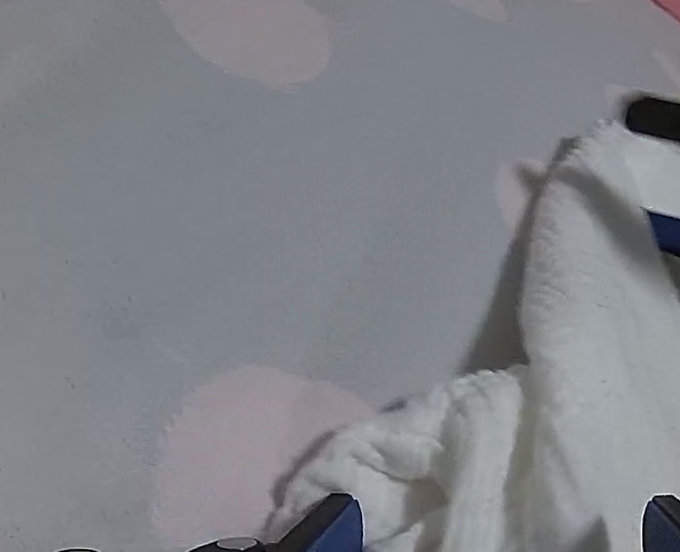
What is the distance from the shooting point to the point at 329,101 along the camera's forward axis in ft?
0.895

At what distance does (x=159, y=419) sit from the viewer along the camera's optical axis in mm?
165

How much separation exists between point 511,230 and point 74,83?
0.170m

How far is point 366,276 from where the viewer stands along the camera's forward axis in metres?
0.227

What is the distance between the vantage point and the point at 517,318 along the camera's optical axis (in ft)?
0.827

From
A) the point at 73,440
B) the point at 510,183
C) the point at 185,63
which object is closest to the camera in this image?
the point at 73,440

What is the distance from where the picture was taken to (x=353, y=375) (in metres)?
0.201

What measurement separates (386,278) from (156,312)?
78mm

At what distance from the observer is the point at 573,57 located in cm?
45.0

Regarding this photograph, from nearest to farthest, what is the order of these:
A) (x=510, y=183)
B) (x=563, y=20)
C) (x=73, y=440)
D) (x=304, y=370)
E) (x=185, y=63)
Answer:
1. (x=73, y=440)
2. (x=304, y=370)
3. (x=185, y=63)
4. (x=510, y=183)
5. (x=563, y=20)

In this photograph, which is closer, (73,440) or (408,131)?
(73,440)

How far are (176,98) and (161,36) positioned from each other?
0.032 m

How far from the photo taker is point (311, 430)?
183 mm

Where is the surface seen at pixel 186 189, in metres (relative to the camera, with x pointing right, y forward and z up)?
(-0.045, 0.211, 0.025)

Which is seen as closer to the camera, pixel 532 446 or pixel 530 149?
pixel 532 446

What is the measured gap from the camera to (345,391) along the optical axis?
0.196 m

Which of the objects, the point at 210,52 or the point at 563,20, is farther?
the point at 563,20

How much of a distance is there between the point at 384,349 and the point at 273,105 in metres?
0.098

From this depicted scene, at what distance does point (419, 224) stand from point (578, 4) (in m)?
0.379

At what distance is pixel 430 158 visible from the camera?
28.4 centimetres

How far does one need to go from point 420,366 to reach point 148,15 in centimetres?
15.6

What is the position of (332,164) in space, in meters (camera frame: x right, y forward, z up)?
(-0.003, 0.251, 0.038)

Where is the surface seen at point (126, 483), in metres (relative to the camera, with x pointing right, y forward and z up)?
(-0.048, 0.151, -0.043)
